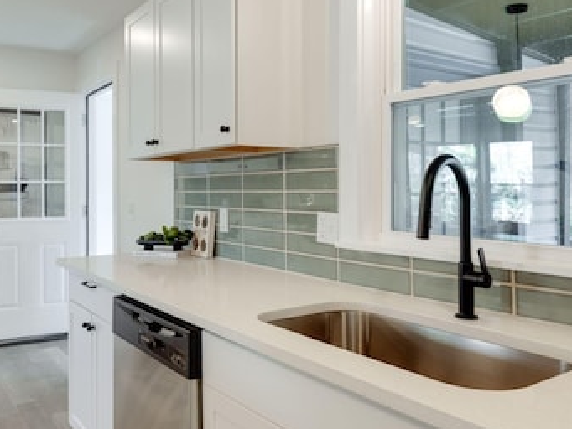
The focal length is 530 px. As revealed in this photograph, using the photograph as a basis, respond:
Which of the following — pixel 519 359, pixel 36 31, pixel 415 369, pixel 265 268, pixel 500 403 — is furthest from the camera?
pixel 36 31

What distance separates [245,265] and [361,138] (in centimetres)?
85

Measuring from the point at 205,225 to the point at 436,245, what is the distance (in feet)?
4.27

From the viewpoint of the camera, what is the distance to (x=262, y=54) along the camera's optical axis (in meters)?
2.06

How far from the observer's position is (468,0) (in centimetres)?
174

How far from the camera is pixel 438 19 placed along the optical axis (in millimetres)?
1826

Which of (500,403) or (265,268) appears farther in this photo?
(265,268)

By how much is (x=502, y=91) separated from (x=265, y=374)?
106cm

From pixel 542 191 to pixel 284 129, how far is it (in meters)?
0.94

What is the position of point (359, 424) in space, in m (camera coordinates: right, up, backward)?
(0.14, -0.40, -1.04)

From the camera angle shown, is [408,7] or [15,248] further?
[15,248]

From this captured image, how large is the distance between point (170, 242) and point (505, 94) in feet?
5.52

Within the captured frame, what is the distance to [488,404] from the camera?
90 cm

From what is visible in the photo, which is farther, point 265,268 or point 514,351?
point 265,268

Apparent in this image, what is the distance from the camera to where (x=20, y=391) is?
3.20 metres

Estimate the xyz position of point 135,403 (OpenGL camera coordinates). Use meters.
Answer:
(-0.53, -0.65, -1.82)

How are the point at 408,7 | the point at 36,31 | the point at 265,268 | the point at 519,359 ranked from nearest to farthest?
1. the point at 519,359
2. the point at 408,7
3. the point at 265,268
4. the point at 36,31

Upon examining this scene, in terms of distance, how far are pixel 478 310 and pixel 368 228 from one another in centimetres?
48

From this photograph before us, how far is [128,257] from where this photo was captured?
265 cm

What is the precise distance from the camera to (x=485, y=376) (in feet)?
4.54

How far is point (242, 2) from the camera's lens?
2.00m

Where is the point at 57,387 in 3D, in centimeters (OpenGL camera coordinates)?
(-145, -110, -326)

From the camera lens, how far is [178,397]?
61.8 inches
